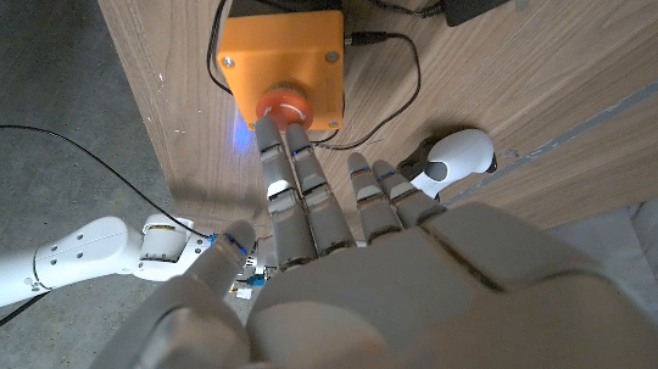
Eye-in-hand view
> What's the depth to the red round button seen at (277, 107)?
166 mm
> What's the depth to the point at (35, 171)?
708 mm
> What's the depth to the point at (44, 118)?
763 mm
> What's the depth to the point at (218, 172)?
421 mm
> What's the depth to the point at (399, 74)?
254 mm
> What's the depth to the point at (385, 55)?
237 mm
